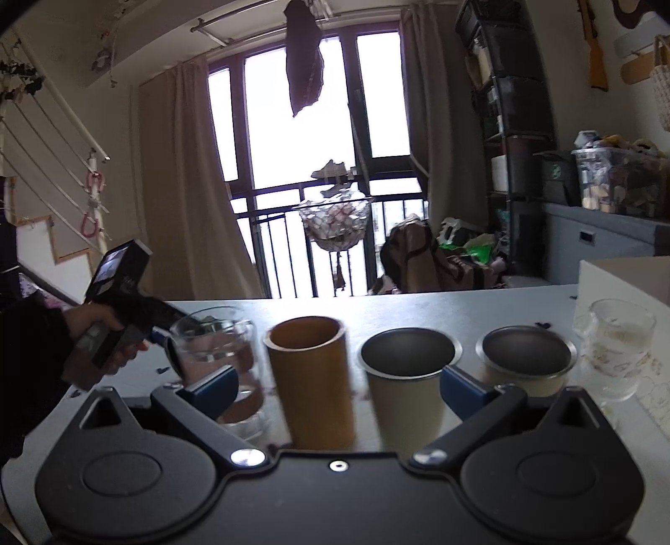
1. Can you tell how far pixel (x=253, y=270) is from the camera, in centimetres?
218.7 centimetres.
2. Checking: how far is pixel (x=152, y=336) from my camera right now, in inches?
12.2 inches.
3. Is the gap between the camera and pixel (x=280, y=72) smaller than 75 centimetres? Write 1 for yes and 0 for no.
0
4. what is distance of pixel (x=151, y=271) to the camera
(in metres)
2.235 metres.
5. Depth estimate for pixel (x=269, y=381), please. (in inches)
15.3 inches.
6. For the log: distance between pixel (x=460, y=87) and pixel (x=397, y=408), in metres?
1.923 metres.
